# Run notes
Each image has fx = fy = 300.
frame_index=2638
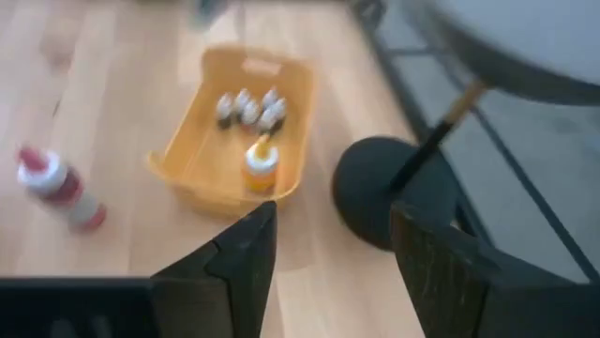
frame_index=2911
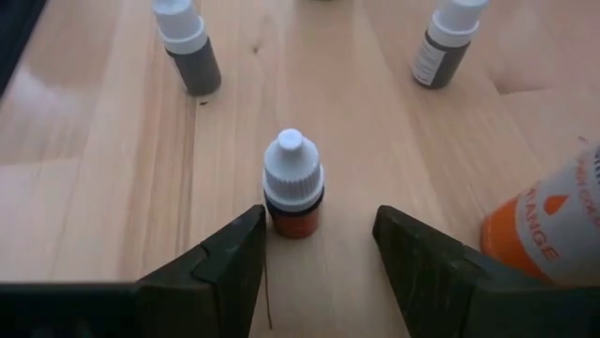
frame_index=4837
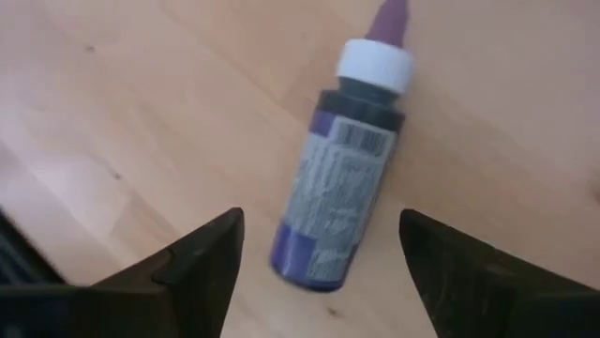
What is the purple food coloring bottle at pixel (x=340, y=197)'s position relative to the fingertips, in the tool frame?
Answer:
right 0.4 cm / up 0.8 cm / forward 0.2 cm
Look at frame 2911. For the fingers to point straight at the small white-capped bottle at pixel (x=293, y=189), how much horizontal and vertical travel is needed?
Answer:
left 1.2 cm / up 2.3 cm
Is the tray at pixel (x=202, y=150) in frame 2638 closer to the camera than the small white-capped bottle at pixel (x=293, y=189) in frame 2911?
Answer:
no
